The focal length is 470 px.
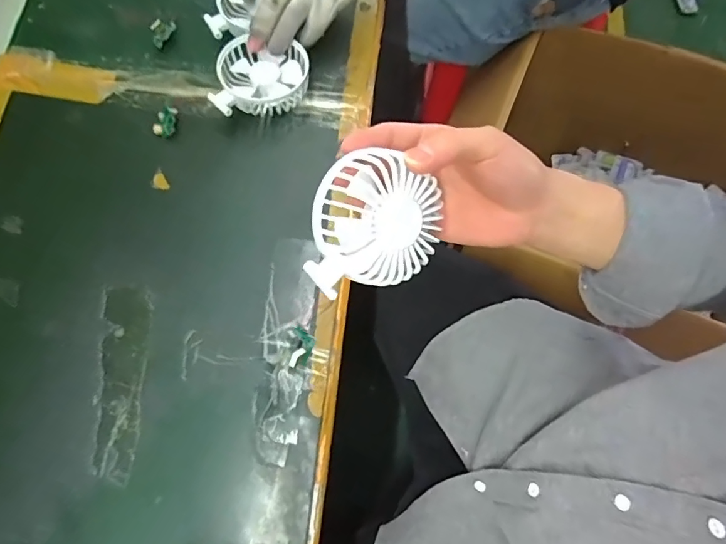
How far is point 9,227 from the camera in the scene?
444 mm

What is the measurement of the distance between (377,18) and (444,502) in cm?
52.3

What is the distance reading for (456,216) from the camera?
32.8 centimetres

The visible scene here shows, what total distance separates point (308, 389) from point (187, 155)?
26.1 centimetres

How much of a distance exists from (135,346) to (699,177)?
1.064 meters

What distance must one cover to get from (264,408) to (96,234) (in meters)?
0.234

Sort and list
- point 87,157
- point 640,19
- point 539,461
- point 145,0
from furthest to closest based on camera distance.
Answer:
point 640,19
point 145,0
point 87,157
point 539,461

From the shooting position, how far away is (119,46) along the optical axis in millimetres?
507

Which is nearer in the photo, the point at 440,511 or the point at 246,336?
the point at 246,336

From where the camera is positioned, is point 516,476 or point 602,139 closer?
point 516,476

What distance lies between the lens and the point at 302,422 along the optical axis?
401mm

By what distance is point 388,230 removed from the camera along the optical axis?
0.953ft

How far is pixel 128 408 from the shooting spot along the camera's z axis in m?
0.403

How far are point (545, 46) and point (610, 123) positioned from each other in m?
0.231

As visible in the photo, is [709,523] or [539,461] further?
[539,461]

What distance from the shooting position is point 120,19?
518 millimetres

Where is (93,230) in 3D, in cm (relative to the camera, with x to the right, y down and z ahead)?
(-25.9, -4.0, 44.8)

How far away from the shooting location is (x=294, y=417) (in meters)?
0.401

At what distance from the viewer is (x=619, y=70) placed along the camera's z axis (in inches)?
32.00

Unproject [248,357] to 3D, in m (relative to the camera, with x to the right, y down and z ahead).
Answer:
(-0.101, 0.076, 0.414)

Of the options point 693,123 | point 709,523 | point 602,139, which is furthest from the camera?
point 602,139

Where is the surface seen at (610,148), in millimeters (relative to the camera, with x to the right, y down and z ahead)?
(519, -260, 981)

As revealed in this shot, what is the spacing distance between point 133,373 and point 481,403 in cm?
34.0
